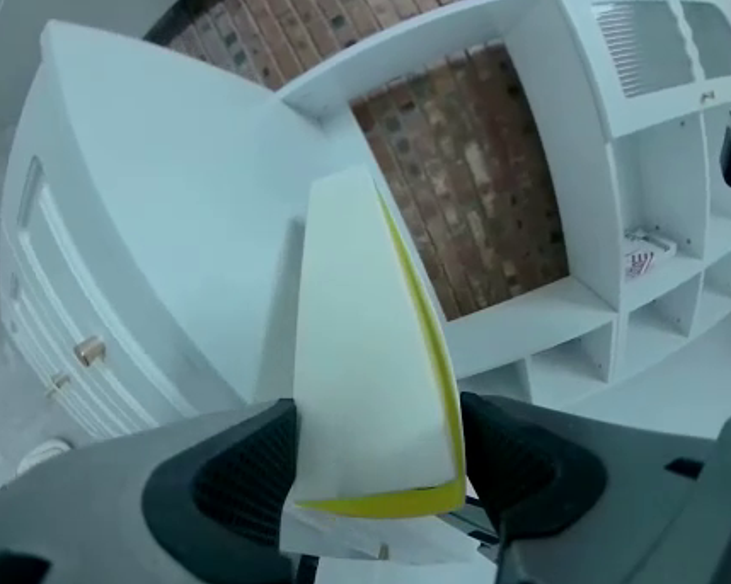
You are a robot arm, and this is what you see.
1. Find the depth of the point at <566, 70>.
It's about 0.294 m away.
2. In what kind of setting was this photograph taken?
Indoors, beside white cabinets and shelving
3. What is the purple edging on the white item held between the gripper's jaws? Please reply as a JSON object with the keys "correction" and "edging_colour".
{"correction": "The edging on the held white item is not purple.", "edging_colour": "yellow"}
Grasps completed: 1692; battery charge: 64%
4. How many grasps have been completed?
1692 grasps
5. Find the distance between the point at <593, 225> and the camera.
0.453 m from the camera.
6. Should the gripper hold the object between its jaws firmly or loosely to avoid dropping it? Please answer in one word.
Firmly
7. How far is the brick wall located at <466, 160> from me, looking through this camera?
Roughly 0.624 m.
